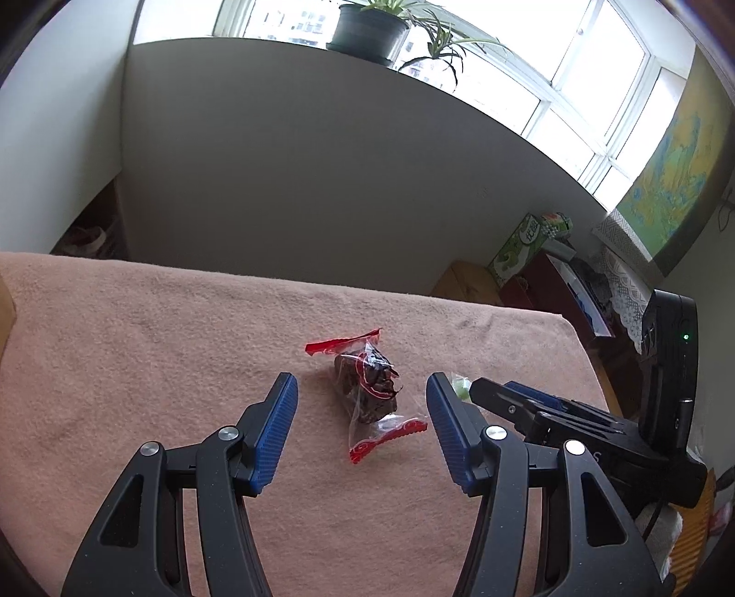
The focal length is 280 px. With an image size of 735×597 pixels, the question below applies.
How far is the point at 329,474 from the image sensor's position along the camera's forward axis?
0.139m

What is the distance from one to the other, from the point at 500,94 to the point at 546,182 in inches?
34.18

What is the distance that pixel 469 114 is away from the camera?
497mm

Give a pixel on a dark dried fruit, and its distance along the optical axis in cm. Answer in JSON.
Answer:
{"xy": [368, 386], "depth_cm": 15.1}

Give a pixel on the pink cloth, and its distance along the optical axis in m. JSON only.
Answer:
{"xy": [138, 349], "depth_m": 0.138}

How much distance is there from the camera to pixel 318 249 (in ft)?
2.436

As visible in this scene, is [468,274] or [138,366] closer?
[138,366]

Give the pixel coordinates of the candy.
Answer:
(460, 386)

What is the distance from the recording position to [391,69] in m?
0.414

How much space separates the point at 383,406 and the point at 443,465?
6.7cm

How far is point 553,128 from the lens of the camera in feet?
3.829

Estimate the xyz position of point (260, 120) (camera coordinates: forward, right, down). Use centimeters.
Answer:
(45.7, -20.6, -37.3)

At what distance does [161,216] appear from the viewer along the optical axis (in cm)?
56.4

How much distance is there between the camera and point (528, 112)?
111.3 cm

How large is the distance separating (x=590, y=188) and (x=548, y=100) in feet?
2.624

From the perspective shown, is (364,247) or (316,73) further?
(364,247)

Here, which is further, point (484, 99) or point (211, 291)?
point (484, 99)

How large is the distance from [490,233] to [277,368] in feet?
2.627

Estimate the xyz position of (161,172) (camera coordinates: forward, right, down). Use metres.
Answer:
(0.478, -0.465, -0.306)

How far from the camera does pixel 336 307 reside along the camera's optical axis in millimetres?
220
